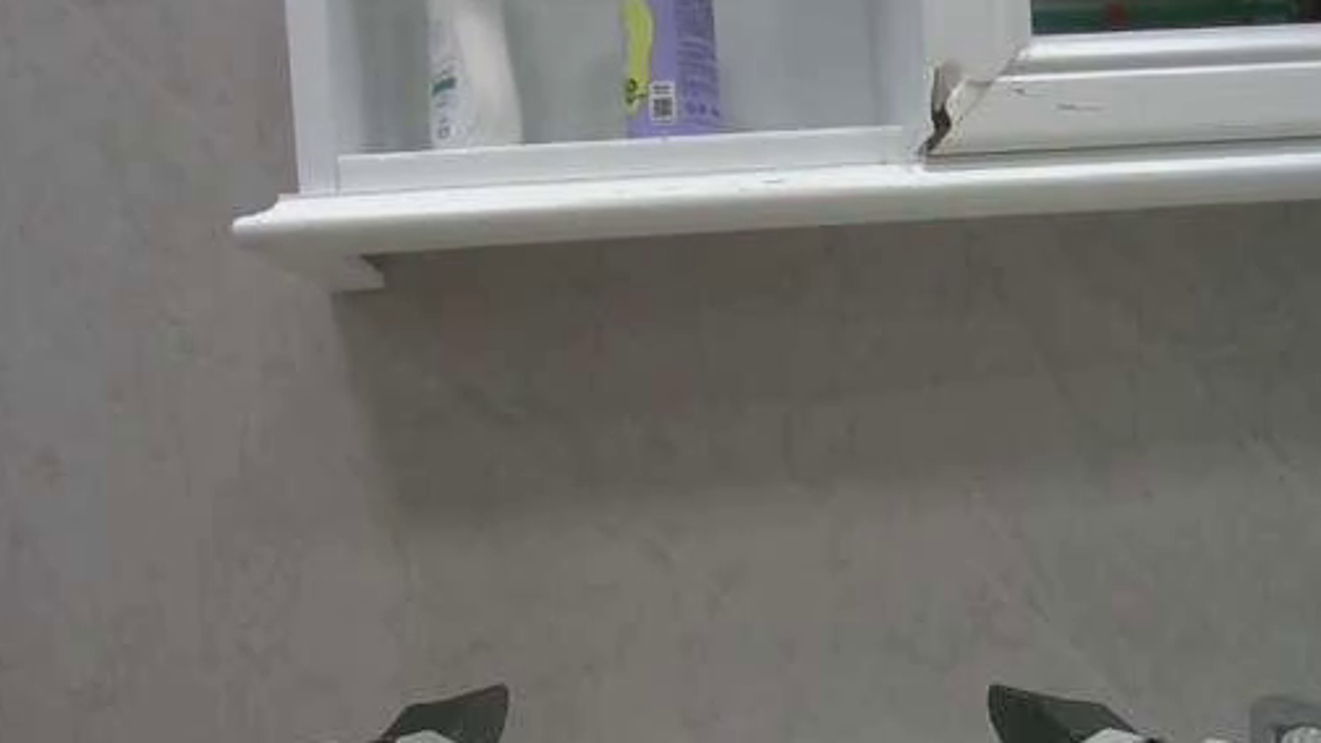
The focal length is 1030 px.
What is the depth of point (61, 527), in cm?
54.7
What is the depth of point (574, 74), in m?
0.55
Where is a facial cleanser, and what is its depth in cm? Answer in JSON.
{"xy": [461, 1], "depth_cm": 47.7}
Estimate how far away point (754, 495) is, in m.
0.56
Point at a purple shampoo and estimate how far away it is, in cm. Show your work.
Pixel: (665, 11)
Endpoints: (619, 13), (713, 5)
Size in the image = sqrt((713 - 619)^2 + (13 - 5)^2) = 94 px
True size: about 4.3 cm
Depth = focal length * true size / size in the image = 1030 * 4.3 / 94 = 47.1 cm
